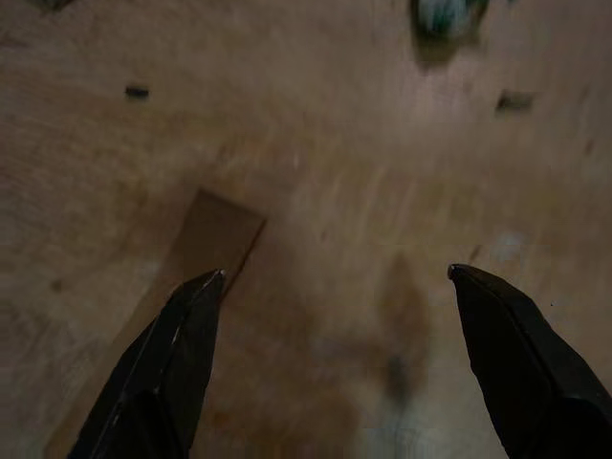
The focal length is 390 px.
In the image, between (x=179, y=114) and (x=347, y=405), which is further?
(x=179, y=114)

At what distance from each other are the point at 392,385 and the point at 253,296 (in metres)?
0.07

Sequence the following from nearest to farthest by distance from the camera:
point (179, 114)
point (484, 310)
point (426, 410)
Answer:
point (484, 310) < point (426, 410) < point (179, 114)

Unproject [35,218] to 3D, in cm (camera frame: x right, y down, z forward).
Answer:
(-13.7, -0.4, 19.6)

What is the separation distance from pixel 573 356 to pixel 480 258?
99 mm

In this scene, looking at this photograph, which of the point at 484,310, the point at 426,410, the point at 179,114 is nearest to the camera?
the point at 484,310

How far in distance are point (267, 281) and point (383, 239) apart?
0.05 metres

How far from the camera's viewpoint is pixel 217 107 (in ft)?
0.69

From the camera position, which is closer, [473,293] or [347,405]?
[473,293]

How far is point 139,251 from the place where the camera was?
184 millimetres

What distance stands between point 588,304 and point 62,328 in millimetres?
223

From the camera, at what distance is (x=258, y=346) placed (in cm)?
15.9

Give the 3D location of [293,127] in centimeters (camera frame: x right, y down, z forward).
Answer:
(-0.7, -5.0, 20.0)

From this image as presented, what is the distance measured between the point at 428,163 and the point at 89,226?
168 millimetres

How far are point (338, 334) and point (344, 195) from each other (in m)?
0.06

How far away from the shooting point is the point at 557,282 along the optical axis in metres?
0.15

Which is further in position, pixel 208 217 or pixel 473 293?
pixel 208 217

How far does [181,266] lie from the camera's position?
178 mm

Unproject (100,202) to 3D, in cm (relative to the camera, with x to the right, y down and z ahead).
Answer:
(-10.4, -1.2, 19.6)

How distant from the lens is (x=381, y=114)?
0.20m

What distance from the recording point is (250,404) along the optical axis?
0.15 m

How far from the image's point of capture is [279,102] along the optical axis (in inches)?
8.14

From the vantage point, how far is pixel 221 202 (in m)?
0.19
